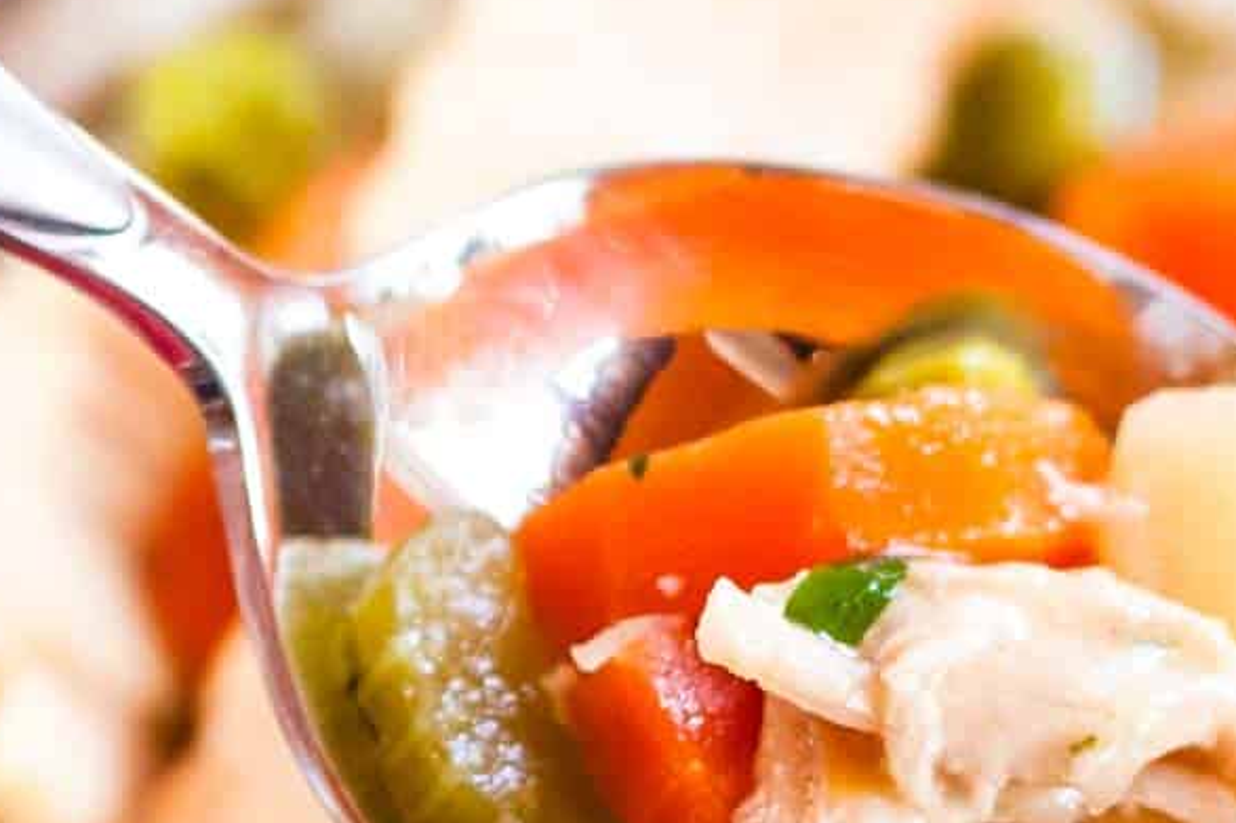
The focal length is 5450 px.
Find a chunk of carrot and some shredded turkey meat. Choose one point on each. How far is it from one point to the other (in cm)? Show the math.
Chunk of carrot: pixel (815, 504), depth ≈ 19.7 cm
Shredded turkey meat: pixel (1011, 765), depth ≈ 19.0 cm
Difference across the image ≈ 1.1 cm
Depth difference = 19.7 - 19.0 = 0.7 cm
Total distance = √(difference across the image² + depth difference²) = √(1.1² + 0.7²) = 1.3 cm
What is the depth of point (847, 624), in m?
0.192
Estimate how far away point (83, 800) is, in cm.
22.6
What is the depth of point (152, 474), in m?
0.236
